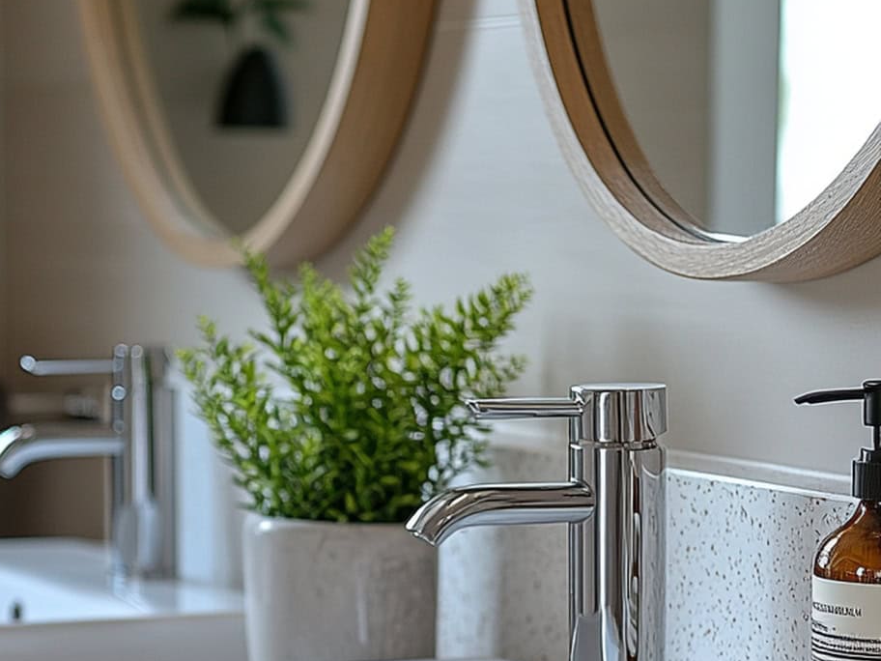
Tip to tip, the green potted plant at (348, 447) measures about 0.29 m.
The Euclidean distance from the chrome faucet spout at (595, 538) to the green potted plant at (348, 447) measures 0.26 m.
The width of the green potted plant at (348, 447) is 0.18 m.
